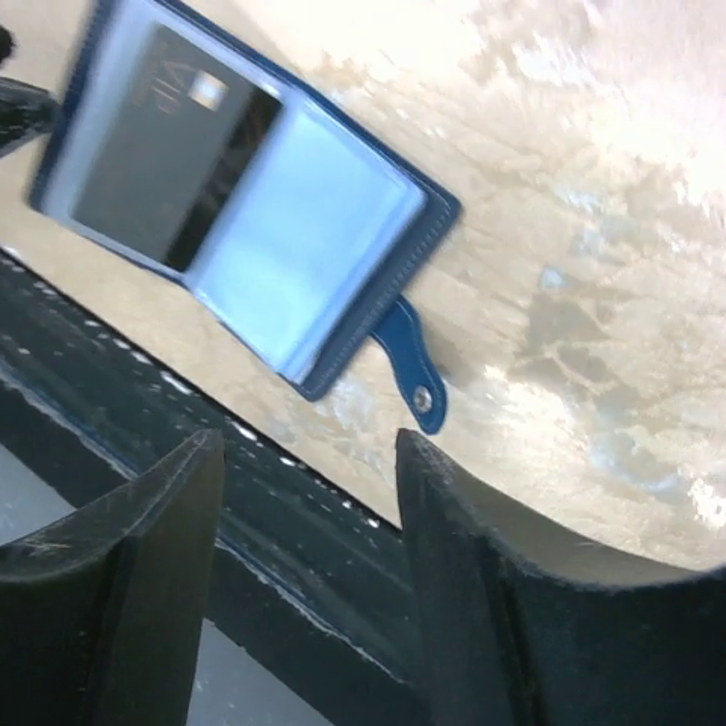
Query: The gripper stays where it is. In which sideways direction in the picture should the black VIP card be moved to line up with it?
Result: right
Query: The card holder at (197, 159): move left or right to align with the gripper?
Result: right
